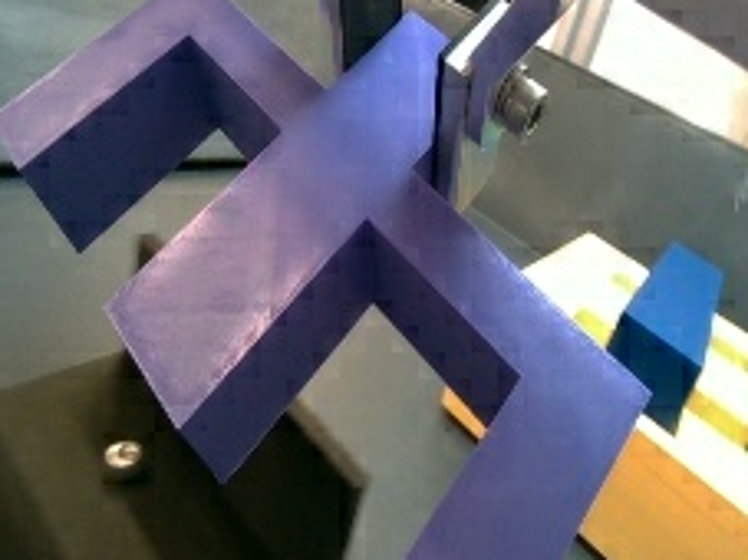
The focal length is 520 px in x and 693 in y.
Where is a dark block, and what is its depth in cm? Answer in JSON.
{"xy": [663, 337], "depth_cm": 22.7}
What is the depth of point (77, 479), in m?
0.168
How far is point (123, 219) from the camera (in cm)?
30.8
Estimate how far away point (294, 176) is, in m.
0.125
